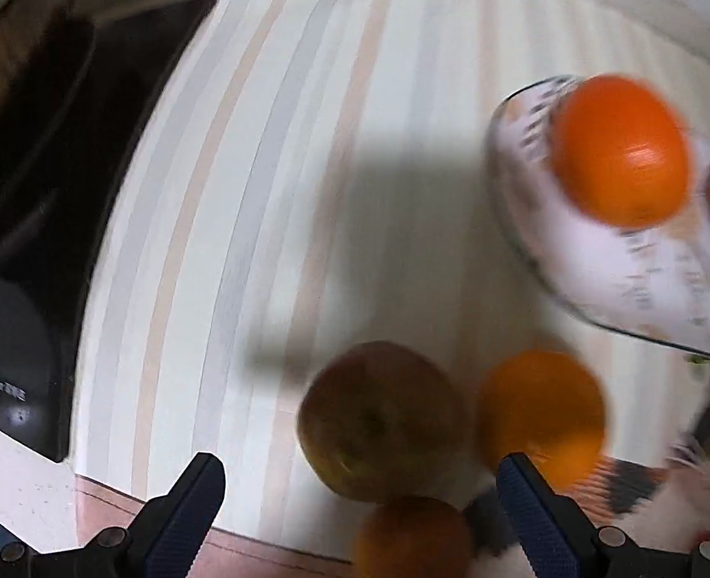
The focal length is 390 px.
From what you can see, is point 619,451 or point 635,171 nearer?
point 635,171

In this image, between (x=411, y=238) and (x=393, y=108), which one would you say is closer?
(x=411, y=238)

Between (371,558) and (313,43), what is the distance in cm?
31.0

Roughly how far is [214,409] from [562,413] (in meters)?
0.168

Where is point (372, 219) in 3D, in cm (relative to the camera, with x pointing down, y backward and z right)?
(-3.7, -20.5, 0.9)

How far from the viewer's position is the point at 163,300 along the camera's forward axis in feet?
0.670

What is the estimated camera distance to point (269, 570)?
16.6 cm

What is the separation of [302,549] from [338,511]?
31 millimetres

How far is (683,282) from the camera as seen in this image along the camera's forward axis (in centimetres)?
17.8

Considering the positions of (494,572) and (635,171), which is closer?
(635,171)

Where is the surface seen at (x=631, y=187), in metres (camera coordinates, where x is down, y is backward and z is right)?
(-0.049, -0.133, 0.118)

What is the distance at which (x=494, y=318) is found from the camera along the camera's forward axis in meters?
0.189

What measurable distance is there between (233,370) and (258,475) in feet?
0.186

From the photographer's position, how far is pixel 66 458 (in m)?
0.187

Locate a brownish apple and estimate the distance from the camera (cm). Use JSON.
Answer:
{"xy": [381, 418], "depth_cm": 12.8}

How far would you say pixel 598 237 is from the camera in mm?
187

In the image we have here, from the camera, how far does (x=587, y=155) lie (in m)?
0.141

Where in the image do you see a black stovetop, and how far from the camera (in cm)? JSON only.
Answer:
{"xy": [39, 273], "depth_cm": 21.4}

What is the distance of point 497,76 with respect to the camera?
22.5 centimetres

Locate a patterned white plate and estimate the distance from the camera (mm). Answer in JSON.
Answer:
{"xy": [666, 293], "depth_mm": 177}
